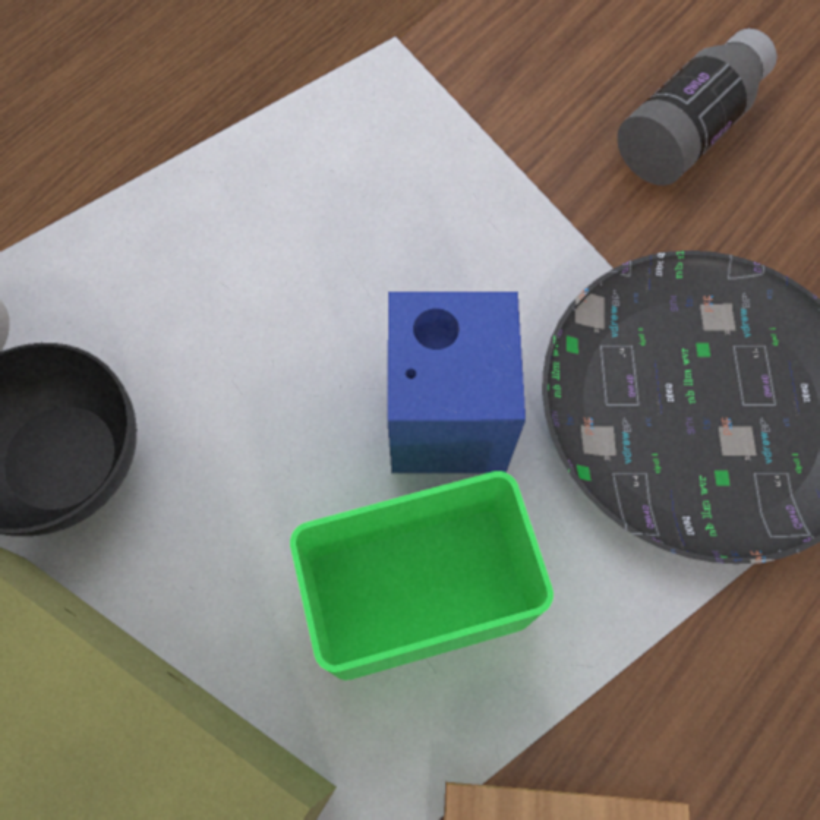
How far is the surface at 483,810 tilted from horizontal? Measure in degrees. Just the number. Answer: 0
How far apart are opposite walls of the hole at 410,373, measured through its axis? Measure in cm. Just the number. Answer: 0.5
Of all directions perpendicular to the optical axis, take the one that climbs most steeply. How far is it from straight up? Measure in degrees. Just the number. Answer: 68
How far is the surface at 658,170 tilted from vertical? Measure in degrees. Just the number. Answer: 0
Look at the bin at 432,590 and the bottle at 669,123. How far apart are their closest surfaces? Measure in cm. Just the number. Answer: 21.0
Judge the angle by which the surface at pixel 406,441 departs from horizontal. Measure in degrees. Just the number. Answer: 90
